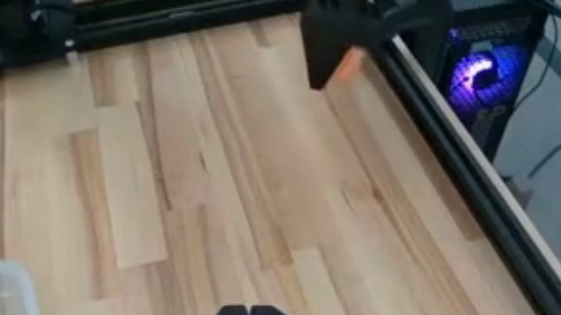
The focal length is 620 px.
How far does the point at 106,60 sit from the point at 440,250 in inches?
15.98

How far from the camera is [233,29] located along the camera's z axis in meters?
0.73

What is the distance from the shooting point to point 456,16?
1.09m

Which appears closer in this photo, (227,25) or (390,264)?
(390,264)

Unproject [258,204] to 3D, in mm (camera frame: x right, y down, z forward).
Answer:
(-20, 41, 543)

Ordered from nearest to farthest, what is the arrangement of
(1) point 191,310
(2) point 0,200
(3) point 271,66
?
(1) point 191,310, (2) point 0,200, (3) point 271,66

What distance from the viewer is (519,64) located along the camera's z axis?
3.920 feet

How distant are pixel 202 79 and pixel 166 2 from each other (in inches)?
5.71

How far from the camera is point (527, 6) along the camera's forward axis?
111.0 cm

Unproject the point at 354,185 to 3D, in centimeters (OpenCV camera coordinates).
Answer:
(6.3, 2.5, 56.1)

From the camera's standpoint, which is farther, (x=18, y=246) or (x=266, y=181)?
(x=266, y=181)

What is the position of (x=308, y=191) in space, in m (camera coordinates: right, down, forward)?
(0.023, 0.030, 0.555)

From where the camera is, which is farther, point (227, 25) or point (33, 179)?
point (227, 25)

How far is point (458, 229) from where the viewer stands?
1.737ft

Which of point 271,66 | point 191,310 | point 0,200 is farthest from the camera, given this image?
point 271,66

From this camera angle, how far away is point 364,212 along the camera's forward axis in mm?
539

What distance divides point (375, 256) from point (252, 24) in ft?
1.13

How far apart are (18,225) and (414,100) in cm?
38.5

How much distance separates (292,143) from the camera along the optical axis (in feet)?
1.96

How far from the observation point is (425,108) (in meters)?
0.62

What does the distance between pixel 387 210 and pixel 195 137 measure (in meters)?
0.19

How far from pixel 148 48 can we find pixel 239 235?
0.28 m

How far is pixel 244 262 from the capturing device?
1.634 feet
